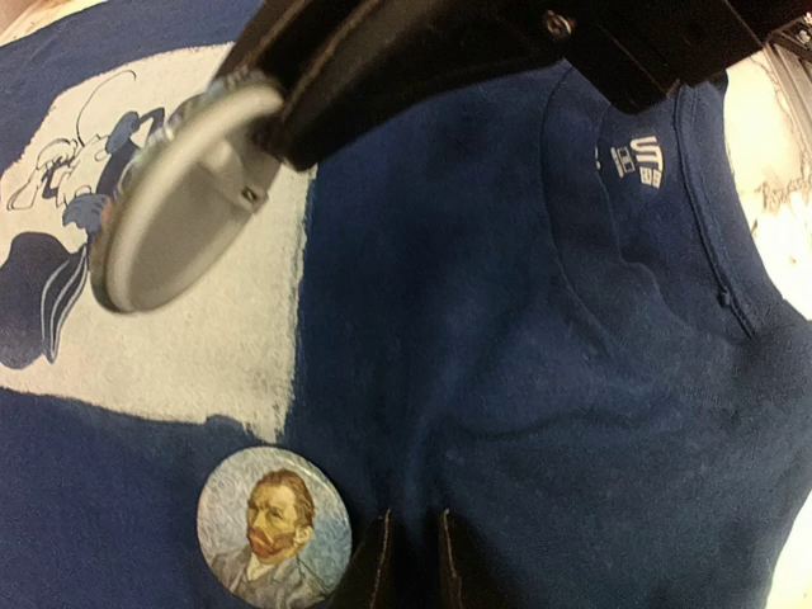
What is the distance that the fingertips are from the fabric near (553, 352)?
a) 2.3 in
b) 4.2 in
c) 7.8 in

a) 2.3 in

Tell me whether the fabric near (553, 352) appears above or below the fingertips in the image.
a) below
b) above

b) above

